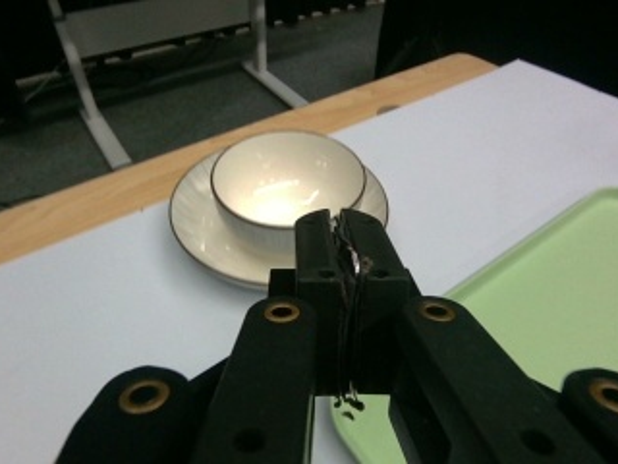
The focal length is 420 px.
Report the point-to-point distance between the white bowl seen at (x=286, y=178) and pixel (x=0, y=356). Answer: around 9.6 inches
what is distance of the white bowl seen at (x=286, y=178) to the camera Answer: around 14.0 inches
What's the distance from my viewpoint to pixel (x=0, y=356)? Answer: around 10.9 inches
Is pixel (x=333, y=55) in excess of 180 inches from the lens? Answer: no
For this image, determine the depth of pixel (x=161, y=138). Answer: around 61.4 inches
